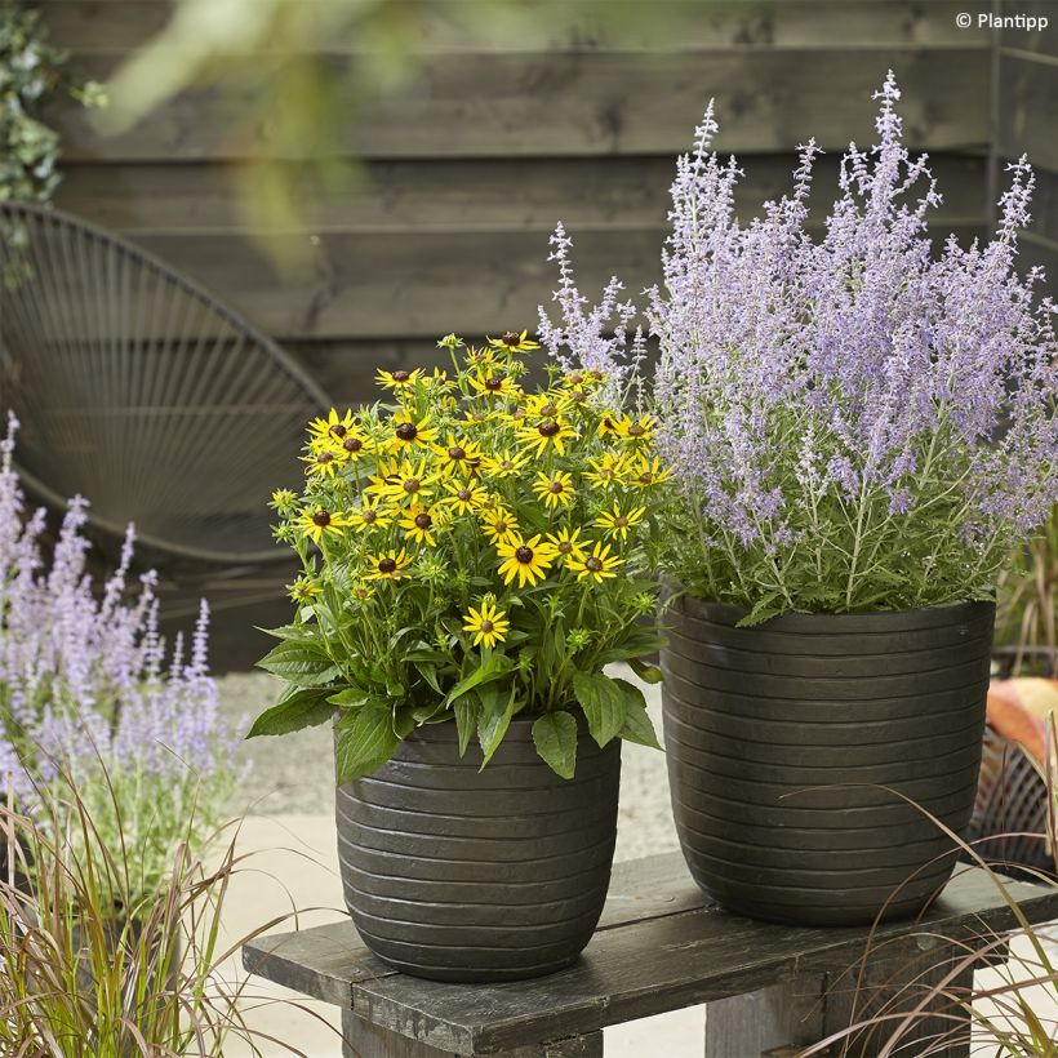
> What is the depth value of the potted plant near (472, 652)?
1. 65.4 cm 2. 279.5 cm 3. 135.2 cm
2. 279.5 cm
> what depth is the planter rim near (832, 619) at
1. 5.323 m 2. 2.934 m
2. 2.934 m
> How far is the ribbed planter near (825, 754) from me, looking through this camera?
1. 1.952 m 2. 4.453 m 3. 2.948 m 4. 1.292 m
3. 2.948 m
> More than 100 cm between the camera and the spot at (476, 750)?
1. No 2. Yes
2. Yes
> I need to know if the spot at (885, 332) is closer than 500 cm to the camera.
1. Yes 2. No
1. Yes
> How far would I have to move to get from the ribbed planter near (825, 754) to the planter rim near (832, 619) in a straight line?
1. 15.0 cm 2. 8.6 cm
1. 15.0 cm
